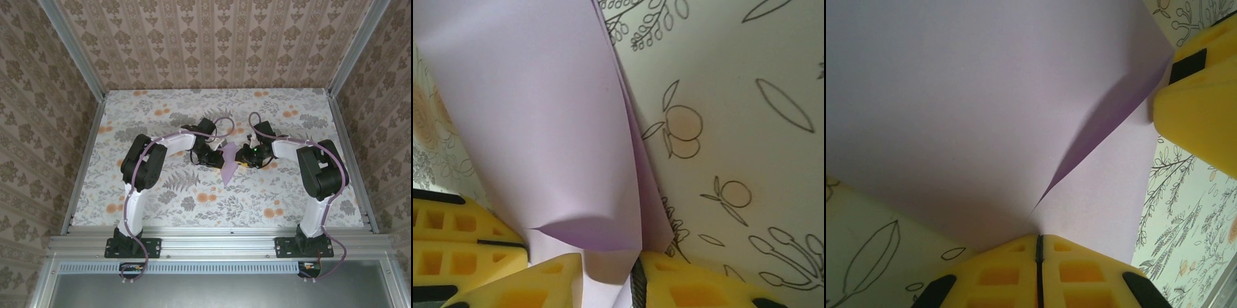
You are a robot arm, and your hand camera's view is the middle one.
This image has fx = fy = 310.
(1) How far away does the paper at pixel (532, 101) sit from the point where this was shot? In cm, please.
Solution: Approximately 10.1 cm.
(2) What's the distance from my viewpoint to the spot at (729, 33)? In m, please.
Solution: Around 0.061 m.
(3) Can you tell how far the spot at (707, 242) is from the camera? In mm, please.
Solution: 83 mm or so.
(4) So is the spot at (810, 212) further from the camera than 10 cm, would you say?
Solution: Nope
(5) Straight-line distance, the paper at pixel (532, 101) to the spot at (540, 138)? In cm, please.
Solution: They're about 1.3 cm apart.
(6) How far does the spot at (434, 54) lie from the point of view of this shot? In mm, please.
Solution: Roughly 124 mm.
